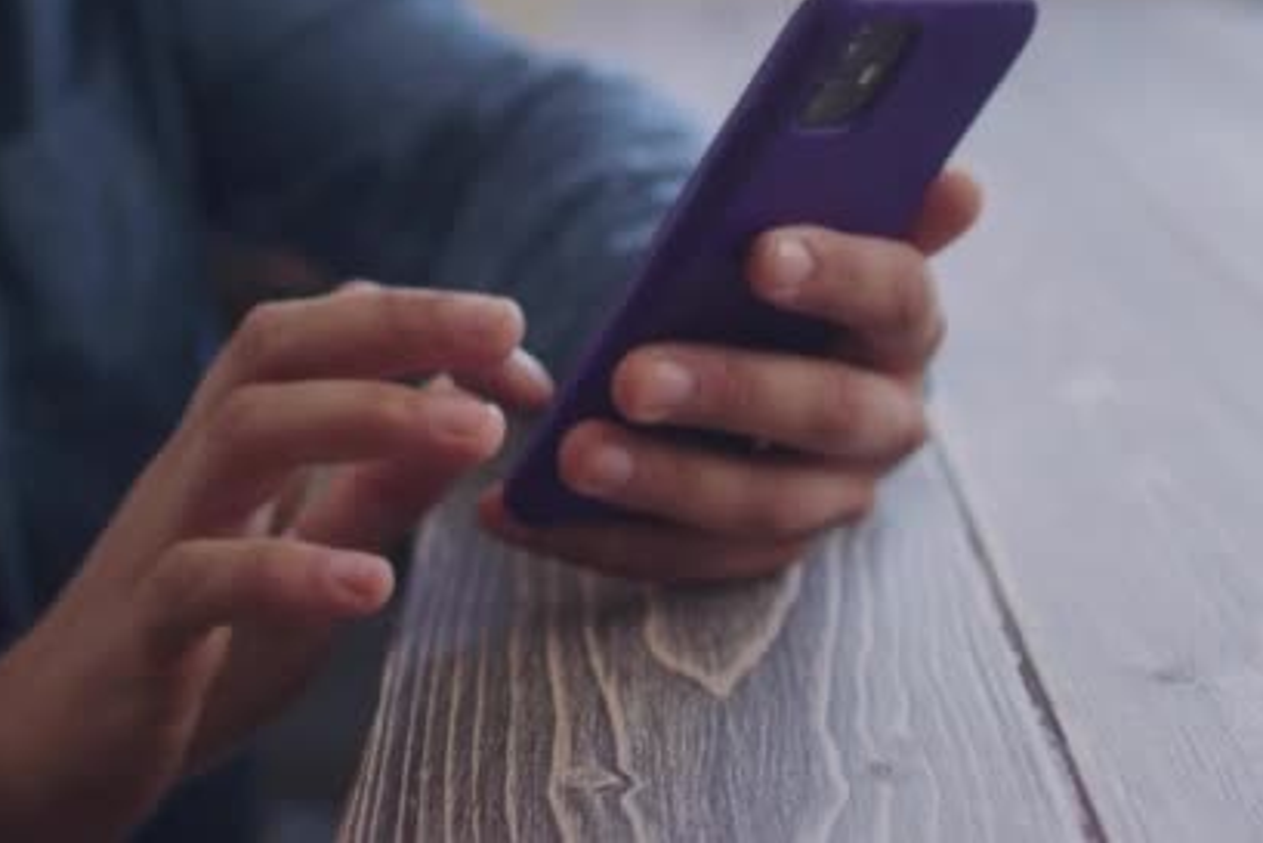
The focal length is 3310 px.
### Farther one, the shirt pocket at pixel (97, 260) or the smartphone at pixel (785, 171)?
shirt pocket

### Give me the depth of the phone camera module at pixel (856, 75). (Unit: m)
0.641

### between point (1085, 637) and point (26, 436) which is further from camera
point (26, 436)

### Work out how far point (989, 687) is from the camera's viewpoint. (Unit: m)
0.638

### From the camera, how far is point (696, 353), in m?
0.680

